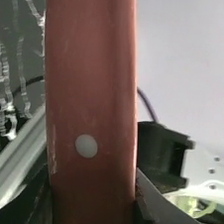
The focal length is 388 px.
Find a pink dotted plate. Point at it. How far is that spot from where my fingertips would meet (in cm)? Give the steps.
Where the fingertips would meet: pixel (95, 175), depth ≈ 14.9 cm
Pink dotted plate: pixel (91, 82), depth ≈ 10.2 cm
Forward = object depth - fingertip depth = 10.2 - 14.9 = -4.7 cm
Right of the fingertips ≈ 0.0 cm
Down from the fingertips ≈ -3.1 cm
Straight-line distance = √(forward² + right² + down²) = √((-4.7)² + 0.0² + (-3.1)²) = 5.6 cm
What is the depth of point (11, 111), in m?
0.371
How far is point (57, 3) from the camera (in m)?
0.103
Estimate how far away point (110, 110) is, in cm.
10.2
